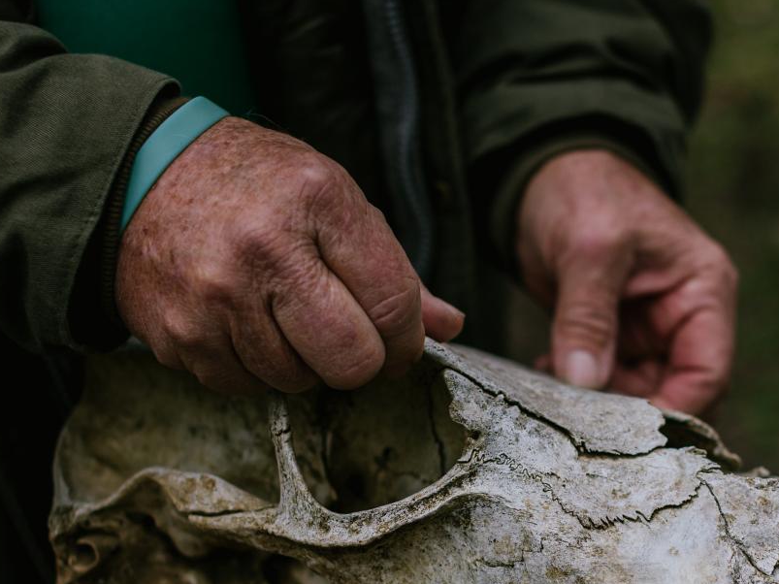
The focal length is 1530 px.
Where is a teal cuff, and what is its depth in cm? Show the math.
Location: (167, 149)
Endpoints: (118, 229), (208, 100)
Size in the image = √((208 - 118)² + (229 - 100)²) = 157 px
Actual size ≈ 4.5 cm
Distance from the camera = focal length × actual size / size in the image = 1530 × 4.5 / 157 = 43.9 cm
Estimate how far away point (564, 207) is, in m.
0.630
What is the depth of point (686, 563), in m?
0.452
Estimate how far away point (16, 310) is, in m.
0.454
